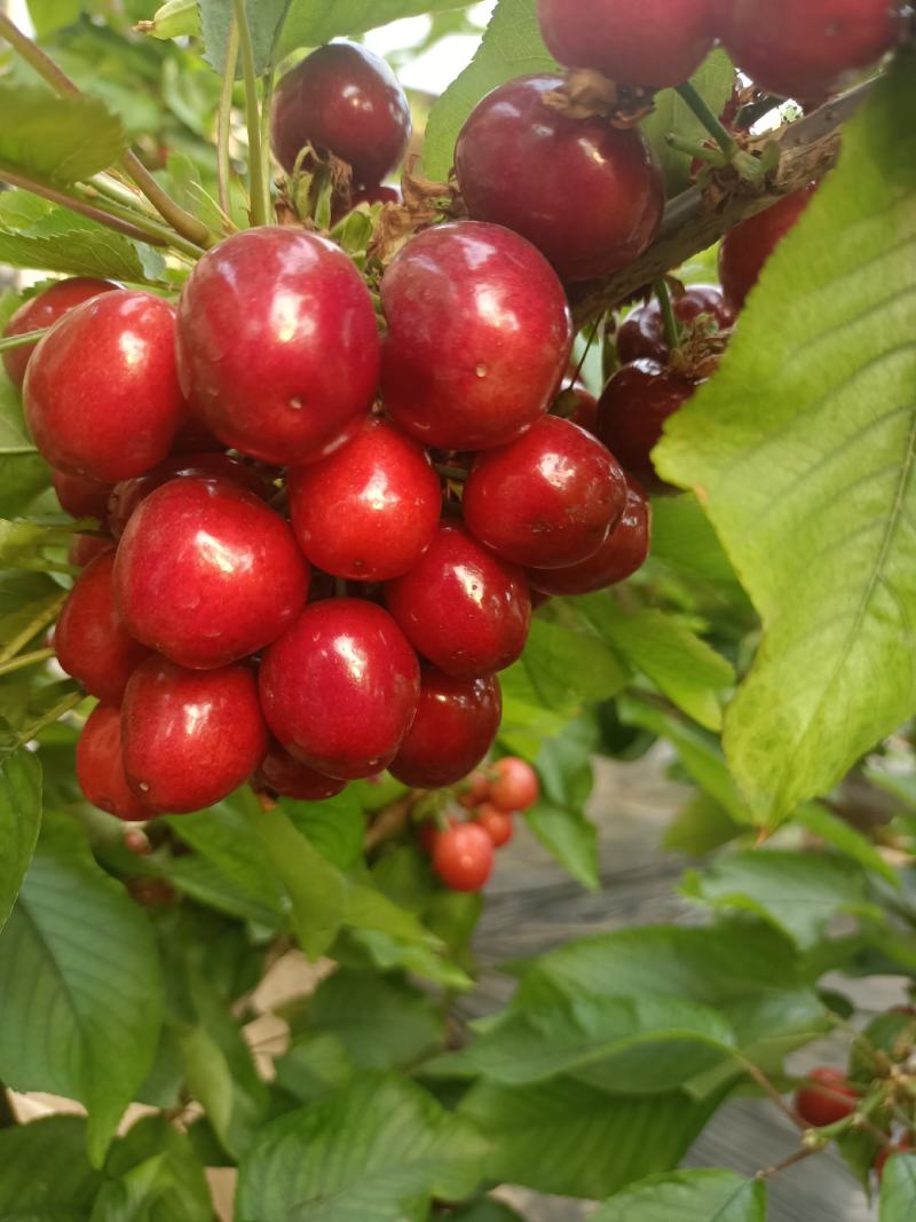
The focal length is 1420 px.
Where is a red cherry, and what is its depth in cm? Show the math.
Position in the image: (278, 345)
Opposite edges: (259, 227), (295, 462)
Size in the image = sqrt((295 - 259)^2 + (462 - 227)^2) = 238 px
Physical size: about 2.6 cm
Depth = focal length * physical size / size in the image = 1420 * 2.6 / 238 = 15.5 cm
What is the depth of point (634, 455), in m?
0.20
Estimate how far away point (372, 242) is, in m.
0.18
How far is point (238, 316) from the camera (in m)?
0.15
